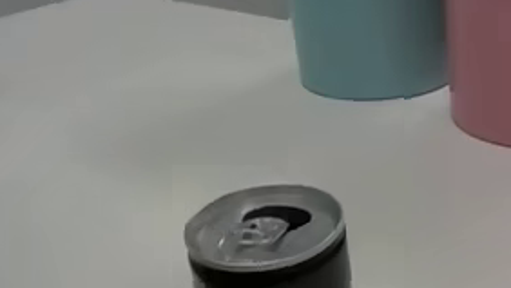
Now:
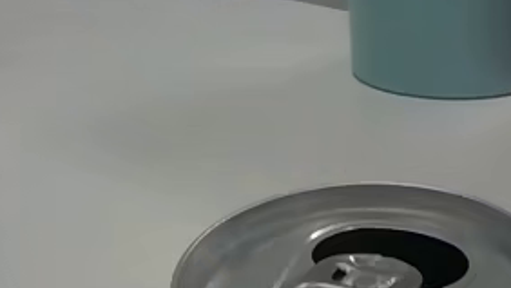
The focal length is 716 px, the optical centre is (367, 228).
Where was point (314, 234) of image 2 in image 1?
[243, 210]
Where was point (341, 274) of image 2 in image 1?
[254, 226]
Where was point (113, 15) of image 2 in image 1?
[99, 38]
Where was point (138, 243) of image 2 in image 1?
[147, 226]
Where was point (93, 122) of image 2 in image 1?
[99, 137]
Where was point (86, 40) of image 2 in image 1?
[80, 64]
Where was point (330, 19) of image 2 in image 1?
[284, 30]
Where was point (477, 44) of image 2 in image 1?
[392, 57]
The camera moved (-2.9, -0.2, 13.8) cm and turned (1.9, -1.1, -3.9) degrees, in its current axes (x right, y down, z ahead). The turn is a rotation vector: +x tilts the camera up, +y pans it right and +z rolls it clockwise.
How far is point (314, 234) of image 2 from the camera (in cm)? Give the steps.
Match in image 1: (243, 210)
Lens distortion: small
Corrected for the turn = (243, 210) rotated by (-1.9, 1.1, 3.9) degrees = (258, 226)
Parallax in x = 258 - 314 = -56 px
Pixels from centre = 258 - 367 = -109 px
Depth = (focal length * move right - pixels from centre * move ahead) / parallax = (716 * (-2.9) - (-109) * 13.8) / (-56) = (-2076.4 - (-1504.2)) / (-56) = -572.2 / (-56) = 10.2 cm
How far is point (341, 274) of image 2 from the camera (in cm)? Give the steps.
Match in image 1: (254, 226)
Lens distortion: small
Corrected for the turn = (254, 226) rotated by (-1.9, 1.1, 3.9) degrees = (268, 243)
Parallax in x = 268 - 341 = -73 px
Pixels from centre = 268 - 367 = -99 px
Depth = (focal length * move right - pixels from centre * move ahead) / parallax = (716 * (-2.9) - (-99) * 13.8) / (-73) = (-2076.4 - (-1366.2)) / (-73) = -710.2 / (-73) = 9.7 cm
